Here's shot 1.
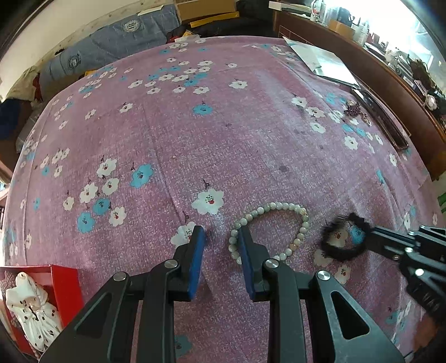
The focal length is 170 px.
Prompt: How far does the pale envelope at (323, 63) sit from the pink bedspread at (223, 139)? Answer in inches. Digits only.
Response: 13.6

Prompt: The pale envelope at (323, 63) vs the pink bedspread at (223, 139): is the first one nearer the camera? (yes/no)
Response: No.

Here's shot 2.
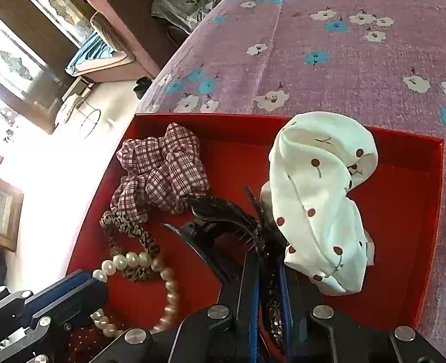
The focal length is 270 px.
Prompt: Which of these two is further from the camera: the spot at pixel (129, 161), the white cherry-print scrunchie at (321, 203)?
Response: spot at pixel (129, 161)

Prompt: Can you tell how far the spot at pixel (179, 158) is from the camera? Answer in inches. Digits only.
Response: 7.1

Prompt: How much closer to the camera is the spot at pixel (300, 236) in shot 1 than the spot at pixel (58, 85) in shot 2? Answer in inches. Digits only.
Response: 102.0

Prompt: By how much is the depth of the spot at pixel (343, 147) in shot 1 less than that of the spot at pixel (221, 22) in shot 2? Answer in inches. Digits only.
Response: 5.1

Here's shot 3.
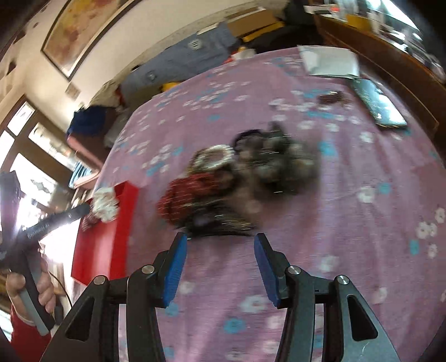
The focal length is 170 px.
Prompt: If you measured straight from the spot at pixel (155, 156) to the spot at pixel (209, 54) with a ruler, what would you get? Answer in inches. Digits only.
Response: 52.1

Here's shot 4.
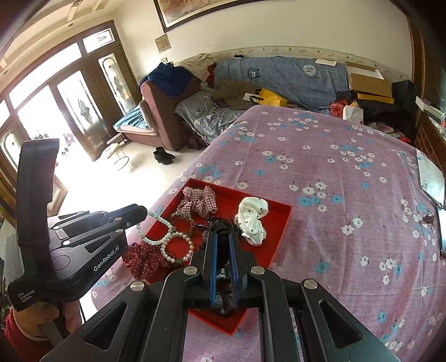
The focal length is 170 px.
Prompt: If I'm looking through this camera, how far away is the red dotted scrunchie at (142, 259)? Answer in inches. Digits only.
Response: 10.4

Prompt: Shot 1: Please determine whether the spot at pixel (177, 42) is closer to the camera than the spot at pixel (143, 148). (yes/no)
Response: No.

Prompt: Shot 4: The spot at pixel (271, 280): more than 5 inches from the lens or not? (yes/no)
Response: No.

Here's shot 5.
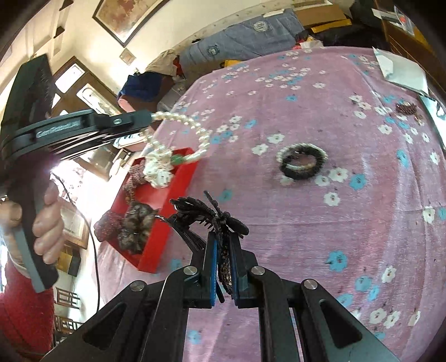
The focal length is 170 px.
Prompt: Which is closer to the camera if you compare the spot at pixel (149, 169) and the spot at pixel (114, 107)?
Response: spot at pixel (149, 169)

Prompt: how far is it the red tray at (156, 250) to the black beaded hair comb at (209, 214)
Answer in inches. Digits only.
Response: 6.8

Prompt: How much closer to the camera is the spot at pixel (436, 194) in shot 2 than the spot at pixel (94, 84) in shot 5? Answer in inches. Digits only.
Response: 86.6

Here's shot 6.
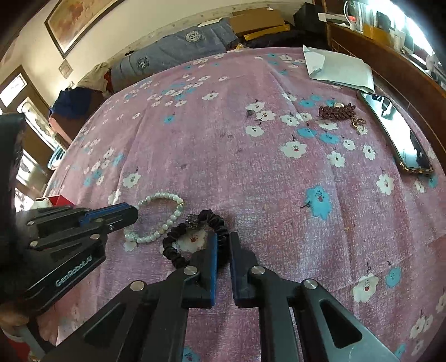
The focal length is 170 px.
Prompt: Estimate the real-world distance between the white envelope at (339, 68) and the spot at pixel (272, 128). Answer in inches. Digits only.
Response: 9.5

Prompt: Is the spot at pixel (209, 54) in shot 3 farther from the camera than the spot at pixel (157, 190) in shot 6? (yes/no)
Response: Yes.

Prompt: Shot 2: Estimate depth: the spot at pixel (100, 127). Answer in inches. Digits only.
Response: 81.0

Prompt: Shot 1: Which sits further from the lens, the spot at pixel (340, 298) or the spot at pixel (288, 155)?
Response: spot at pixel (288, 155)

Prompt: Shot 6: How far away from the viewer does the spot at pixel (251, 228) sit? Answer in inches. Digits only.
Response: 5.1

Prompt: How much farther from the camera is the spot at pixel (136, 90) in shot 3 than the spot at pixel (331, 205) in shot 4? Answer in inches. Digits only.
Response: 46.2

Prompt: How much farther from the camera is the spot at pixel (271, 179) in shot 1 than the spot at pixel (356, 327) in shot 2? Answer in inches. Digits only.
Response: 3.4

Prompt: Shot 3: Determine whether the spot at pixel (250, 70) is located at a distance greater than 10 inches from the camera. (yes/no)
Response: Yes.

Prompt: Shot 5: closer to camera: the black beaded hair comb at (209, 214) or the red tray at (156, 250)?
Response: black beaded hair comb

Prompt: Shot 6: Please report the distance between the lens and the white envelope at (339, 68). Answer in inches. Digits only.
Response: 8.0

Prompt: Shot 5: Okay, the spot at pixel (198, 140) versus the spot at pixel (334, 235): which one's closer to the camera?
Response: spot at pixel (334, 235)

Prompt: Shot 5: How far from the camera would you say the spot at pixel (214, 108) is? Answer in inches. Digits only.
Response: 16.4

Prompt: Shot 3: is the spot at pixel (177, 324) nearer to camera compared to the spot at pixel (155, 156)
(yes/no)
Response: Yes.

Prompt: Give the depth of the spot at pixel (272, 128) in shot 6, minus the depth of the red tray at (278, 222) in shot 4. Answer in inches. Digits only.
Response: -5.0

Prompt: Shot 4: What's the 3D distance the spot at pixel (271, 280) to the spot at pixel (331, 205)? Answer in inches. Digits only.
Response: 12.2

